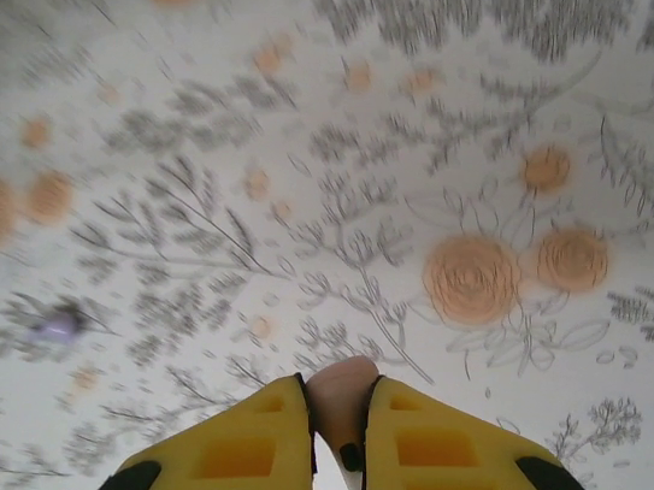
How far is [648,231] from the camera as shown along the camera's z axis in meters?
0.18

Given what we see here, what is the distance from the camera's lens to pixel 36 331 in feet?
0.81

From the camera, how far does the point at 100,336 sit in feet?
0.78

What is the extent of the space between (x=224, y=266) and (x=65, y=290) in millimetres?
90

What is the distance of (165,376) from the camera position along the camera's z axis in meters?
0.23

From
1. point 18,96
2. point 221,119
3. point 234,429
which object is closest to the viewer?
point 234,429

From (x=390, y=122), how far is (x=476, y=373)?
11.6cm

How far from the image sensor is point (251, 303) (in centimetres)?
22.1

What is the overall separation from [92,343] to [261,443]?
0.20 m

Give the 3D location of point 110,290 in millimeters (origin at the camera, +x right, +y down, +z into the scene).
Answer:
(-110, 23, 239)

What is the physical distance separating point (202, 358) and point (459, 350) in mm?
118

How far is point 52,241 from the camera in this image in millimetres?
249

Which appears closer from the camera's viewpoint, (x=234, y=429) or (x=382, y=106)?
(x=234, y=429)

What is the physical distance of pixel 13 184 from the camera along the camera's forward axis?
0.846 feet

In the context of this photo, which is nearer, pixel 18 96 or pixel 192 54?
pixel 192 54

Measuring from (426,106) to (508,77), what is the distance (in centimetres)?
3.7

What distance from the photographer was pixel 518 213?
197mm

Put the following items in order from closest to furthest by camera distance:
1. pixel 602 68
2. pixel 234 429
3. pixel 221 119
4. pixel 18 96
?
1. pixel 234 429
2. pixel 602 68
3. pixel 221 119
4. pixel 18 96

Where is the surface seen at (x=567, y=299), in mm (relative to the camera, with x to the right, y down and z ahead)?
(98, 22, 191)

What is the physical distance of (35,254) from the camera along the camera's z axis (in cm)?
25.1

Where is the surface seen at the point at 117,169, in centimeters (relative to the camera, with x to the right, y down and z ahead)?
(-10.9, -4.0, 24.3)

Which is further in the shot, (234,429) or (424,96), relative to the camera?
(424,96)

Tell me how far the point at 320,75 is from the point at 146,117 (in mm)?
94
